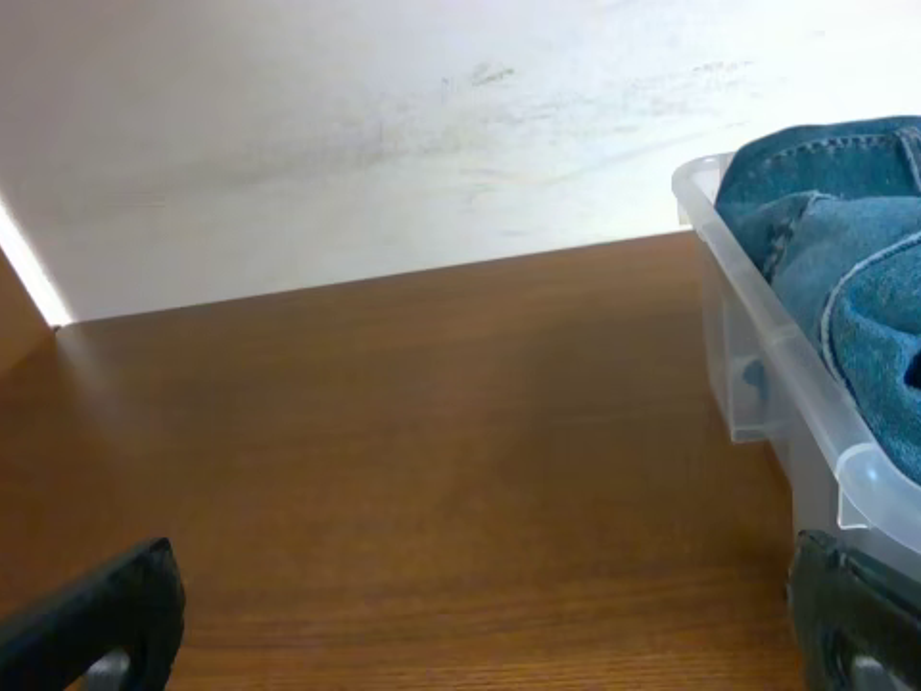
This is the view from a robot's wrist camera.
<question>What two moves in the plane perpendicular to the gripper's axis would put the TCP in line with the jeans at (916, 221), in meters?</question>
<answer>right: 0.122 m, up: 0.027 m</answer>
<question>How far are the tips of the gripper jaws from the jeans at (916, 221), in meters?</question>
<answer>0.161 m</answer>
